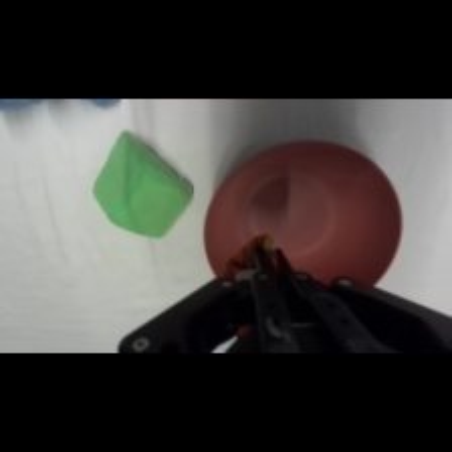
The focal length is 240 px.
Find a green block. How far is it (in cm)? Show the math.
Position in the image: (138, 192)
Endpoints: (105, 166), (176, 219)
Span in pixels = sqrt((176 - 105)^2 + (219 - 166)^2) = 89 px
True span: about 9.3 cm
Distance = focal length * true span / span in pixels = 240 * 9.3 / 89 = 25.1 cm
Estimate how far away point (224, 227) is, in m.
0.255
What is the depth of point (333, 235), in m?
0.268
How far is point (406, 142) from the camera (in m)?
0.240
